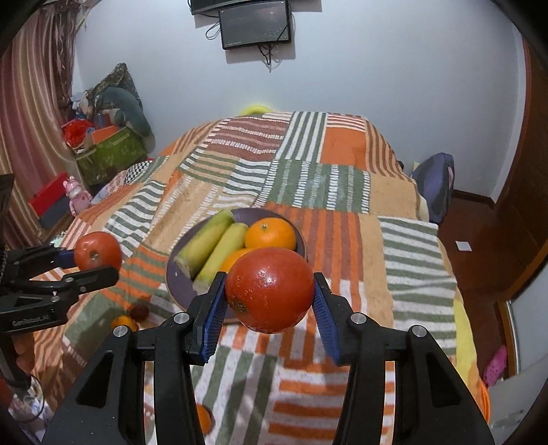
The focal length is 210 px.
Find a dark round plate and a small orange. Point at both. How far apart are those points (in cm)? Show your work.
Dark round plate: at (179, 286), depth ≈ 25.1 cm
Small orange: at (269, 232), depth ≈ 25.1 cm
Gap in the image plane ≈ 13.6 cm
Depth gap = 25.1 - 25.1 = 0.0 cm
Straight-line distance = √(gap in the image plane² + depth gap²) = √(13.6² + 0.0²) = 13.6 cm
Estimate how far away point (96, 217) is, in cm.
35.2
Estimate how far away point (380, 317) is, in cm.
19.4
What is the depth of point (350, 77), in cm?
92.5
